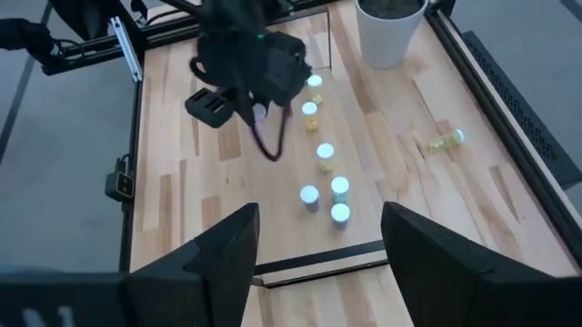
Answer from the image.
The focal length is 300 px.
Along the camera's viewing axis, the spot at pixel (145, 229) is 1.9 feet out.
The Euclidean distance from the spot at pixel (517, 38) to the spot at pixel (48, 84) measures 10.3 feet.
The segment joining the spot at pixel (34, 72) and the spot at pixel (279, 18) has a length of 7.7 feet.
